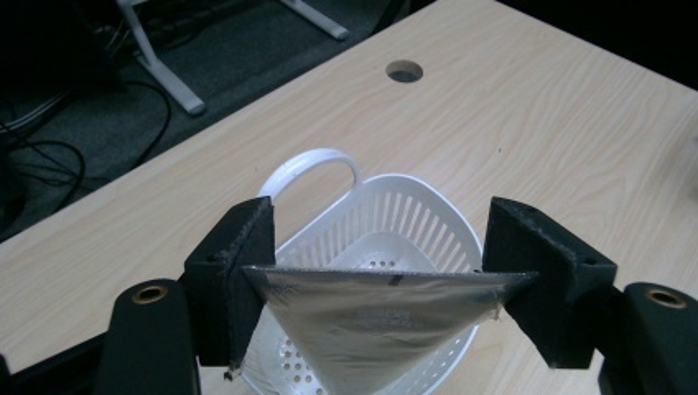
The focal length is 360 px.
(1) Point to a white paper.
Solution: I don't see any white paper in this image.
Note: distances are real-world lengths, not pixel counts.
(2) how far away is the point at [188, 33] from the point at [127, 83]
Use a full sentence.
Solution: In the real scene, the point at [127, 83] and the point at [188, 33] are separated by 37.1 cm, point to point.
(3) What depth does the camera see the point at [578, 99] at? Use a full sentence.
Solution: The point at [578, 99] appears at a camera distance of 45.0 cm.
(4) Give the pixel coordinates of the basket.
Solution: [417, 218]
